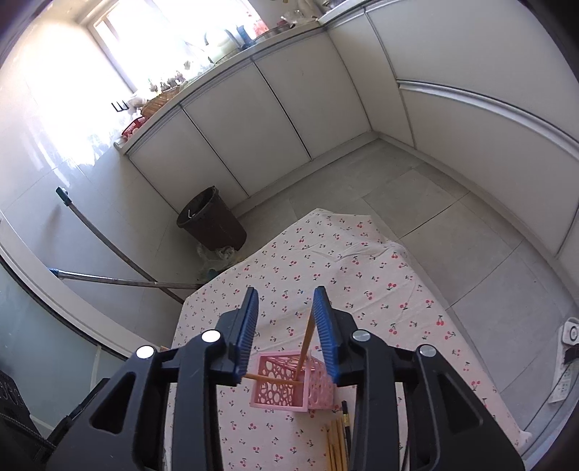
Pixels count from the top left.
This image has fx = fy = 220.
**Of pixel (418, 73) and pixel (309, 403), which sits deeper in the scene?**
Pixel (418, 73).

**Which one is more in the foreground, pixel (252, 365) or pixel (398, 176)?**
Pixel (252, 365).

**Say the depth of pixel (214, 83).**
81.5 cm.

**Estimate how far from the lens pixel (379, 84) is.**
72.9 cm.

**Pixel (214, 83) is how far from pixel (379, 84)?**
74.6 cm.

